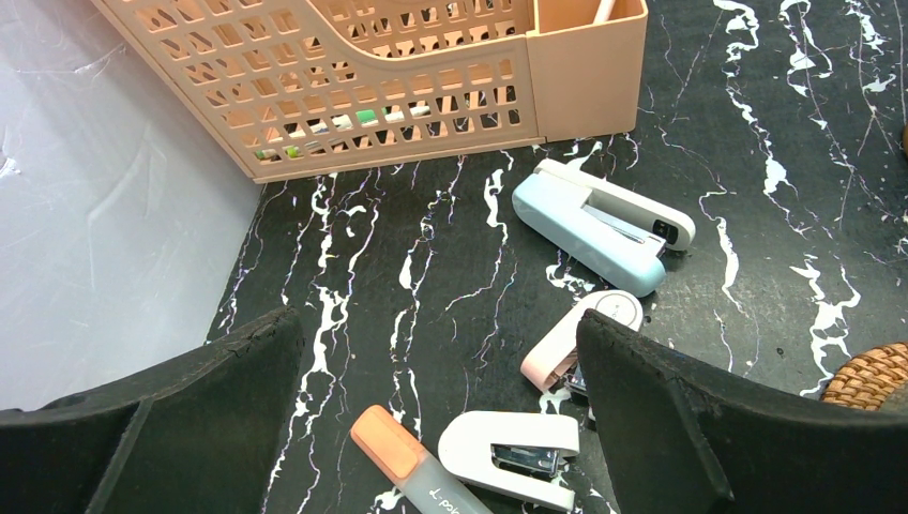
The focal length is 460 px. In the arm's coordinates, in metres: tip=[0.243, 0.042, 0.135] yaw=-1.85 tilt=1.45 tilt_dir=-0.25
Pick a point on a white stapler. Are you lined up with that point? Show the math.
White stapler: at (528, 439)
Going straight down, the gripper lands at: (497, 414)
Offset right in the picture ≈ 0.017 m
Offset up in the picture ≈ -0.019 m
Picture right, in the arm's axes = (cos(yaw), sin(yaw)) = (cos(-1.85), sin(-1.85)) = (-0.276, -0.961)
Picture up, in the arm's axes = (-sin(yaw), cos(yaw)) = (0.961, -0.276)
Move = offset right × picture right + offset up × picture up = 0.017 × (-0.276, -0.961) + (-0.019) × (0.961, -0.276) = (-0.023, -0.011) m
Goal = tip + move = (0.243, 0.042) + (-0.023, -0.011) = (0.220, 0.031) m
Length of the move = √((-0.023)² + (-0.011)²) = 0.025 m
Lined up (within 0.02 m)? 0.025 ≥ 0.02, so no
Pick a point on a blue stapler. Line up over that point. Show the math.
Blue stapler: at (613, 227)
Going straight down, the gripper lands at: (497, 414)
Offset right in the picture ≈ 0.077 m
Offset up in the picture ≈ 0.095 m
Picture right, in the arm's axes = (cos(yaw), sin(yaw)) = (cos(-1.85), sin(-1.85)) = (-0.276, -0.961)
Picture up, in the arm's axes = (-sin(yaw), cos(yaw)) = (0.961, -0.276)
Move = offset right × picture right + offset up × picture up = 0.077 × (-0.276, -0.961) + 0.095 × (0.961, -0.276) = (0.070, -0.100) m
Goal = tip + move = (0.243, 0.042) + (0.070, -0.100) = (0.313, -0.058) m
Length of the move = √(0.070² + (-0.100)²) = 0.122 m
Lined up to begin with (within 0.02 m)? 0.122 ≥ 0.02, so no
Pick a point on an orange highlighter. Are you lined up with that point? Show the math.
Orange highlighter: at (436, 493)
Going straight down, the gripper lands at: (497, 414)
Offset right in the picture ≈ -0.030 m
Offset up in the picture ≈ -0.040 m
Picture right, in the arm's axes = (cos(yaw), sin(yaw)) = (cos(-1.85), sin(-1.85)) = (-0.276, -0.961)
Picture up, in the arm's axes = (-sin(yaw), cos(yaw)) = (0.961, -0.276)
Move = offset right × picture right + offset up × picture up = -0.030 × (-0.276, -0.961) + (-0.040) × (0.961, -0.276) = (-0.030, 0.040) m
Goal = tip + move = (0.243, 0.042) + (-0.030, 0.040) = (0.213, 0.082) m
Length of the move = √((-0.030)² + 0.040²) = 0.050 m
Lined up (within 0.02 m)? 0.050 ≥ 0.02, so no
